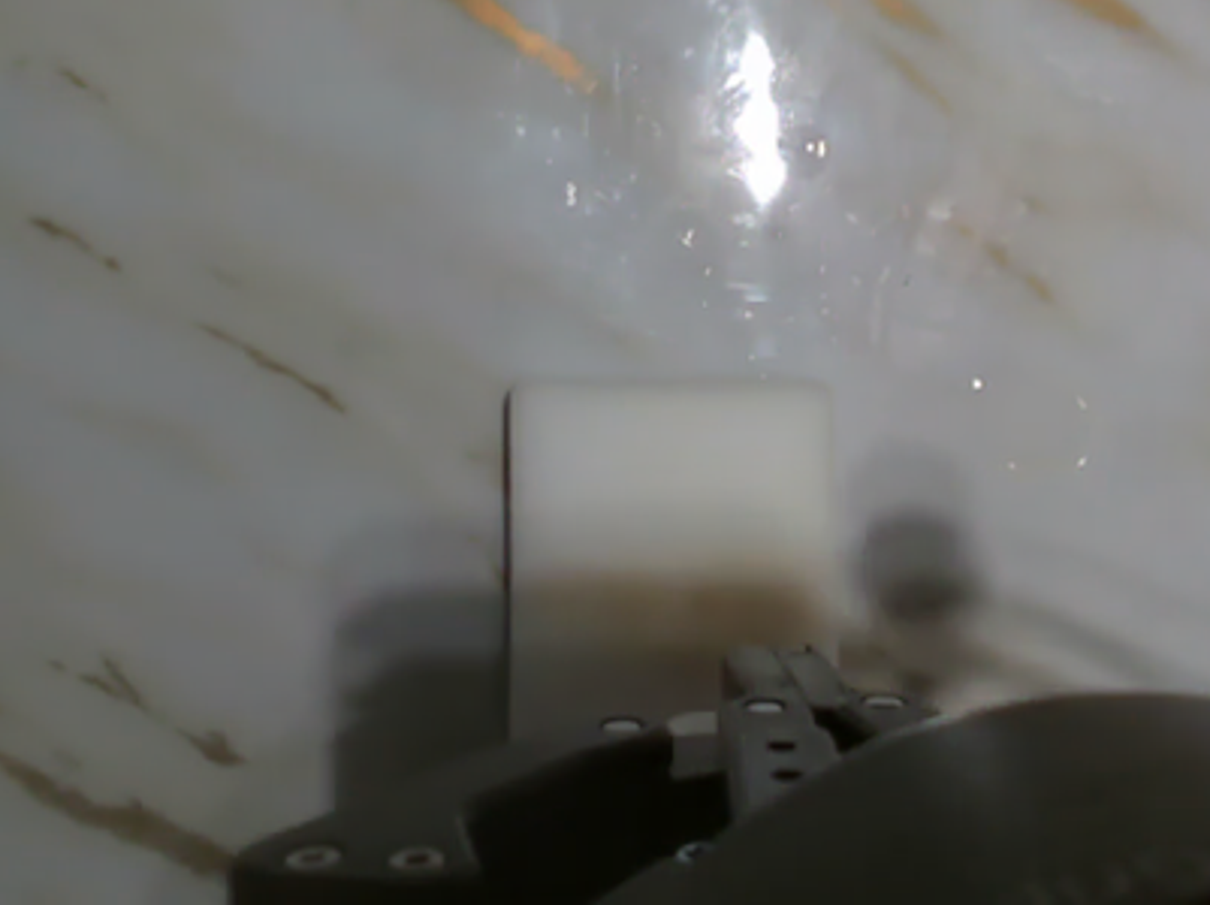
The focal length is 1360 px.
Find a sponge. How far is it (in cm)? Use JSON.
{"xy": [671, 472], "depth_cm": 28.2}
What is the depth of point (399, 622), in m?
0.311
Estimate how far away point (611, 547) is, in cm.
28.2
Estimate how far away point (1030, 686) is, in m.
0.308
